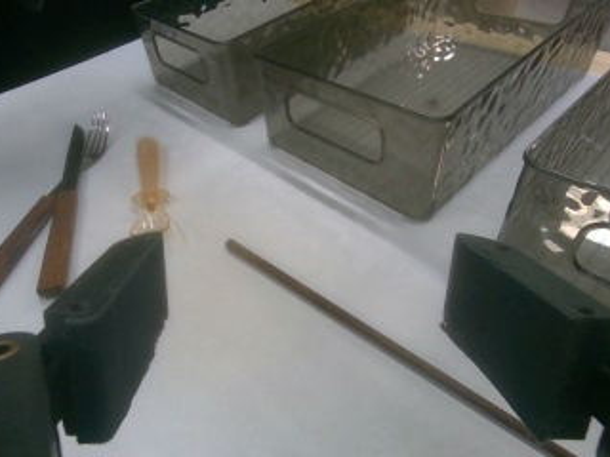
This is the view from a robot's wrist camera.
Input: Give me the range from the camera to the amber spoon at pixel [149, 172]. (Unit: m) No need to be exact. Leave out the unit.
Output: 0.31
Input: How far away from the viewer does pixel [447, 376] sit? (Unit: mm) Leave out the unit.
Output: 201
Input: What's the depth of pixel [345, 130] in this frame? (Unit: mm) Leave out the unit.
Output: 269
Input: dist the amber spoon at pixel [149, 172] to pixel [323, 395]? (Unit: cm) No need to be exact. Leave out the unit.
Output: 21
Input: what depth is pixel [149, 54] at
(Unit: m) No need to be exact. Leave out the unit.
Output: 0.41
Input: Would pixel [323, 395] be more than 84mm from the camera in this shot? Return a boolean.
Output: True
